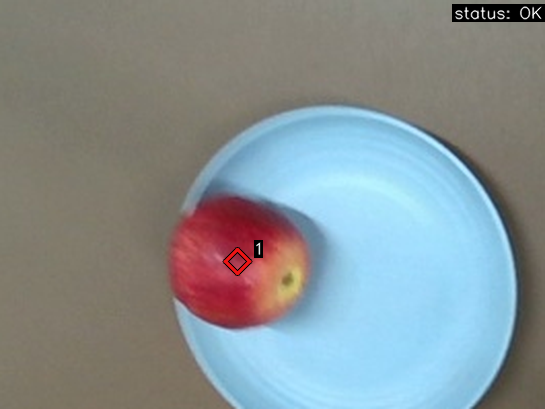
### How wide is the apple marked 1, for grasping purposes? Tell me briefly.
It measures about 2.9 in.

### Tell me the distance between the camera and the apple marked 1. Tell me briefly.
The camera is 16.0 in from the apple marked 1.

